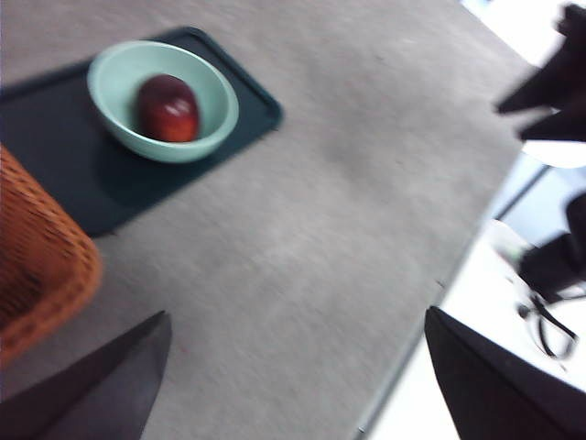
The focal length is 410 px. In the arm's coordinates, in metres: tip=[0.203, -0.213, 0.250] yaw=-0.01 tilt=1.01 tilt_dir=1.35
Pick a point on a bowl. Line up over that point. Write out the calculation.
Bowl: at (117, 72)
Where the gripper would land: (200, 437)
Error right in the image: about -0.121 m
Error up in the image: about 0.279 m
Image right, in the arm's axes = (cos(yaw), sin(yaw)) = (cos(-0.01), sin(-0.01)) = (1.000, -0.010)
Image up, in the arm's axes = (-sin(yaw), cos(yaw)) = (0.010, 1.000)
Move = error right * image right + error up * image up = -0.121 * (1.000, -0.010) + 0.279 * (0.010, 1.000) = (-0.118, 0.280) m
Target = tip + move = (0.203, -0.213) + (-0.118, 0.280) = (0.085, 0.067) m
Distance to move = sqrt((-0.118)^2 + 0.280^2) = 0.304 m
Lined up before moving (within 0.02 m)? 0.304 >= 0.02, so no
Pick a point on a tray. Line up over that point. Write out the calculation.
Tray: at (64, 175)
Where the gripper would land: (200, 437)
Error right in the image: about -0.144 m
Error up in the image: about 0.190 m
Image right, in the arm's axes = (cos(yaw), sin(yaw)) = (cos(-0.01), sin(-0.01)) = (1.000, -0.010)
Image up, in the arm's axes = (-sin(yaw), cos(yaw)) = (0.010, 1.000)
Move = error right * image right + error up * image up = -0.144 * (1.000, -0.010) + 0.190 * (0.010, 1.000) = (-0.142, 0.191) m
Target = tip + move = (0.203, -0.213) + (-0.142, 0.191) = (0.061, -0.022) m
Distance to move = sqrt((-0.142)^2 + 0.191^2) = 0.238 m
Lined up before moving (within 0.02 m)? 0.238 >= 0.02, so no
